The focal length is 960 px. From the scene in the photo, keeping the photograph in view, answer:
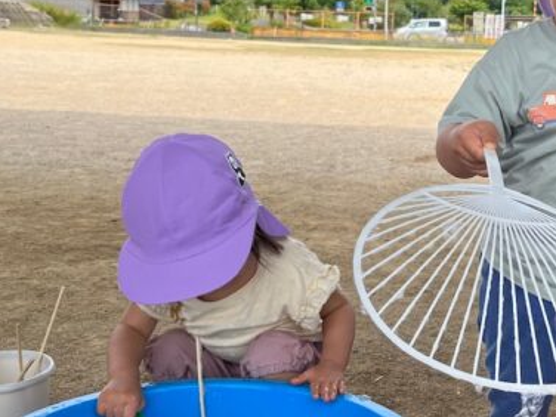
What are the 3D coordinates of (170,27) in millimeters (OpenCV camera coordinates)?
(-3890, -6632, 35588)

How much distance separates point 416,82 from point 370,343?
1003cm

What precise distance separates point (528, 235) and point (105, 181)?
359 cm

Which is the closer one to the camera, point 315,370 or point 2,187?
point 315,370

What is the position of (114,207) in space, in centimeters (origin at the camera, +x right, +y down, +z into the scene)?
(-70, 0, 422)

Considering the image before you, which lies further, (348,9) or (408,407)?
(348,9)

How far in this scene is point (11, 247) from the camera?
11.5 feet

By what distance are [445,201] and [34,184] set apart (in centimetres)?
375

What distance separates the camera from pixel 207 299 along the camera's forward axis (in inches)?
68.8

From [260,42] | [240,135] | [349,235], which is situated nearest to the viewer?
[349,235]

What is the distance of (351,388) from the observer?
7.22ft

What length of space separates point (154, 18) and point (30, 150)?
3893 cm

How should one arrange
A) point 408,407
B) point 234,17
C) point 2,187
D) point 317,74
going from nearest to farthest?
point 408,407 → point 2,187 → point 317,74 → point 234,17

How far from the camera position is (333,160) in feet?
18.1

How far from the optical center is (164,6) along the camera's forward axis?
4603 centimetres

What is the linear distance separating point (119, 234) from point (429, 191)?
2605mm

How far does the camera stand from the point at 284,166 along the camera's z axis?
208 inches

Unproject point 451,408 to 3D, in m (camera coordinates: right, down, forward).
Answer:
(0.37, 0.43, 2.05)

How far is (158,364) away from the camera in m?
1.80

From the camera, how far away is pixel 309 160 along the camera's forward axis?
5511 mm

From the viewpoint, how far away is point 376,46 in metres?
24.8

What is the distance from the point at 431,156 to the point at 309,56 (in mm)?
12050

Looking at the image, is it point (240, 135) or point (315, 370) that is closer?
point (315, 370)
